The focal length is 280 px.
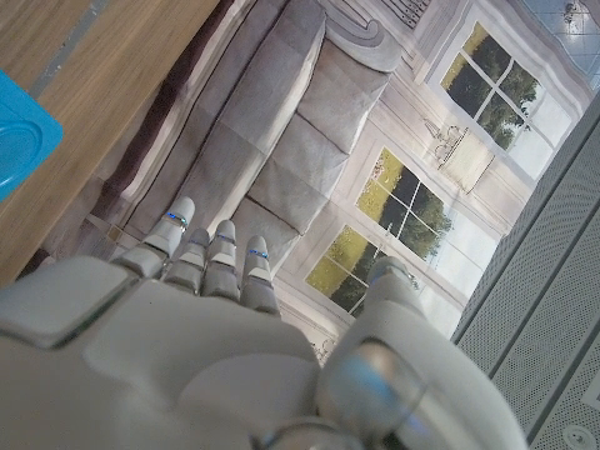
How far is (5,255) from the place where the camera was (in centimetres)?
35.7

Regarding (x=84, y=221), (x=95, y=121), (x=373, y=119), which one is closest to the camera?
(x=95, y=121)

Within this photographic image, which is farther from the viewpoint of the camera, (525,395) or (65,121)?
(525,395)

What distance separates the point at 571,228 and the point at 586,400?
651mm

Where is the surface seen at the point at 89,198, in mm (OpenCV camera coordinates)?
(-389, -46, 466)

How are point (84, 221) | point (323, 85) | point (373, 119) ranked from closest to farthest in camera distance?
point (84, 221)
point (323, 85)
point (373, 119)

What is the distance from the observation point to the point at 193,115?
1.694ft

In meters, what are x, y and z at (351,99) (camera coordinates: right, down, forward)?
(0.107, -0.249, 0.619)

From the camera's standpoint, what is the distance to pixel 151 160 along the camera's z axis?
0.509 meters

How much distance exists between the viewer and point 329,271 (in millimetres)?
625

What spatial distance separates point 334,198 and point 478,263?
42.3 cm

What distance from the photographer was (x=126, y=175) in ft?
1.609

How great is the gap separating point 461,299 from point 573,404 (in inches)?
28.45

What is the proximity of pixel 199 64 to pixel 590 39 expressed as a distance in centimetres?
94.2

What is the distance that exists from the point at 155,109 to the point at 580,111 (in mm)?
1021

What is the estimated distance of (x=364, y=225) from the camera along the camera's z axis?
2.035ft

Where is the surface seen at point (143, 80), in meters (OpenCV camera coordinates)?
(-0.255, -0.217, 0.425)

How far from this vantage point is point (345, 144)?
0.606 m

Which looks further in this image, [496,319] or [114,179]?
[496,319]

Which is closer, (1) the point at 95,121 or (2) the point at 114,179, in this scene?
(1) the point at 95,121

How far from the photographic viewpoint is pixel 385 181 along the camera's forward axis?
2.127 ft

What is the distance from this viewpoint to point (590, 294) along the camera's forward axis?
1.197m

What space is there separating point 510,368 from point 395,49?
1193mm
